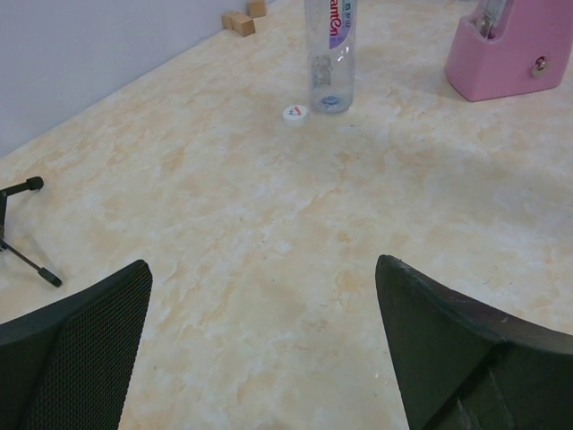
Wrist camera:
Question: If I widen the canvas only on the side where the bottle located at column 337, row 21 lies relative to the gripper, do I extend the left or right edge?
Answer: Right

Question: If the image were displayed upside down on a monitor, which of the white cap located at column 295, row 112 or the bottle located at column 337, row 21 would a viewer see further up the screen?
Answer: The white cap

